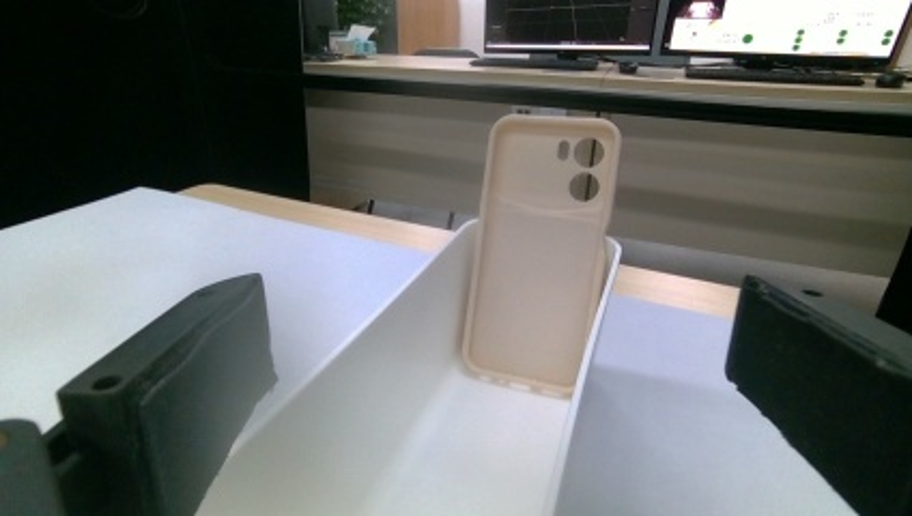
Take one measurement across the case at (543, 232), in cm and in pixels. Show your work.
Physical size: about 17.1 cm
Opposite edges: (523, 385), (559, 117)
Size in the image = sqrt((559 - 523)^2 + (385 - 117)^2) = 270 px
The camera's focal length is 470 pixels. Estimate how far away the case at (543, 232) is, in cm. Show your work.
Depth = focal length * physical size / size in the image = 470 * 17.1 / 270 = 29.8 cm
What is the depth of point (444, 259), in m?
0.27
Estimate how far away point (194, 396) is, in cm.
6.6
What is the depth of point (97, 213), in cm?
56.3
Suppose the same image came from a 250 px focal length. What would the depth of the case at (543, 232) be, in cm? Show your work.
Depth = focal length * physical size / size in the image = 250 * 17.1 / 270 = 15.8 cm
